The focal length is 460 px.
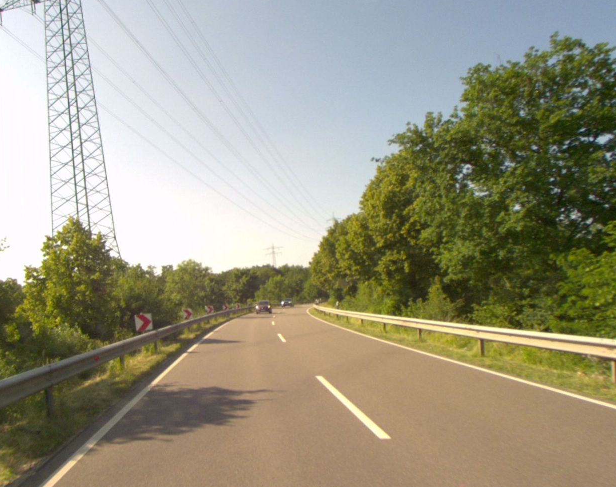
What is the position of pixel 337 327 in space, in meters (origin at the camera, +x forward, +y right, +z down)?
(24.67, 1.33, 4.57)

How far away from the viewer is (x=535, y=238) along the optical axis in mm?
15073

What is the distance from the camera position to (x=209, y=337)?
19.9 meters

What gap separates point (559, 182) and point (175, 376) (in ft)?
39.8

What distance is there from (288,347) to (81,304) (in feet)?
28.8

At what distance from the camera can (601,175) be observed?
13444 mm

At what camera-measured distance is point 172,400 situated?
284 inches

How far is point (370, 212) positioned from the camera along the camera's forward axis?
27.2 m

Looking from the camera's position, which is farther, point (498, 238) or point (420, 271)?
point (420, 271)

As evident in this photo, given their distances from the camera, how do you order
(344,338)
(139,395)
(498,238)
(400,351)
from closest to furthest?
(139,395), (400,351), (498,238), (344,338)

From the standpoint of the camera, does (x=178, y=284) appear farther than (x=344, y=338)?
Yes

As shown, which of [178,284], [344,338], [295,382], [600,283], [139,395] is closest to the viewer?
[139,395]

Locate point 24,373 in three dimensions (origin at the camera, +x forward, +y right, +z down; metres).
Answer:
(10.36, -7.36, 3.30)

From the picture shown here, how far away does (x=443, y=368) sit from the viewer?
10.8 metres

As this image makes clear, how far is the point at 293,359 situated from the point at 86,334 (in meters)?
9.42

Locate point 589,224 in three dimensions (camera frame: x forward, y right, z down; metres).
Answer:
(14.98, 7.76, -0.40)

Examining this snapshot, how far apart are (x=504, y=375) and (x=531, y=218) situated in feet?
20.4

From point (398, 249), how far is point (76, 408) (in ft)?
68.4

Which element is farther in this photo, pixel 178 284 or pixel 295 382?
pixel 178 284

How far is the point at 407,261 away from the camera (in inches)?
988

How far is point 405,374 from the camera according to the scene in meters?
9.97

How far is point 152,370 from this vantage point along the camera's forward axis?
10.3 meters

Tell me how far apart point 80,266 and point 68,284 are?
104 cm
